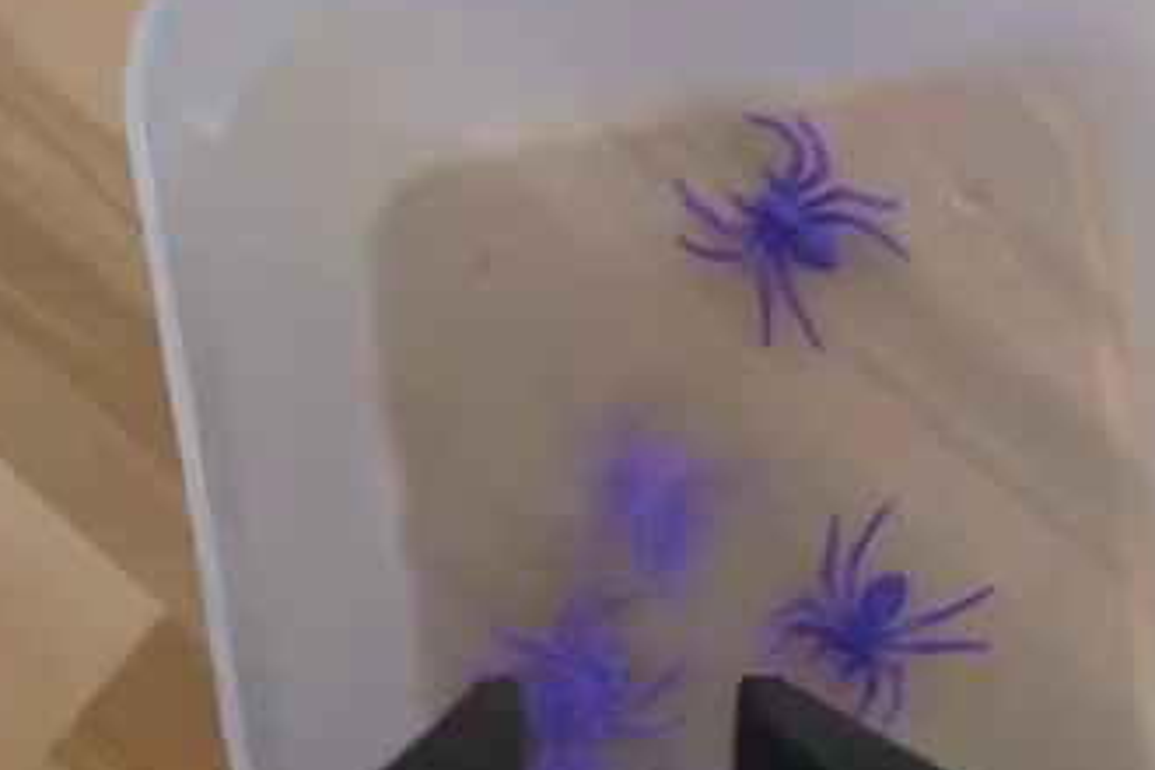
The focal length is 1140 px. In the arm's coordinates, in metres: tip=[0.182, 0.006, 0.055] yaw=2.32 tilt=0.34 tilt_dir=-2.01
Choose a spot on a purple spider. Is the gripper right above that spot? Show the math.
Purple spider: at (593, 701)
Where the gripper would land: (668, 629)
Offset right in the image ~ -0.012 m
Offset up in the image ~ -0.011 m
Image right, in the arm's axes = (cos(yaw), sin(yaw)) = (cos(2.32), sin(2.32)) = (-0.681, 0.732)
Image up, in the arm's axes = (-sin(yaw), cos(yaw)) = (-0.732, -0.681)
Move = offset right * image right + offset up * image up = -0.012 * (-0.681, 0.732) + (-0.011) * (-0.732, -0.681) = (0.016, -0.001) m
New position = tip + move = (0.182, 0.006) + (0.016, -0.001) = (0.198, 0.005) m
Length of the move = sqrt(0.016**2 + (-0.001)**2) = 0.016 m
Lined up (within 0.02 m)? 0.016 < 0.02, so yes
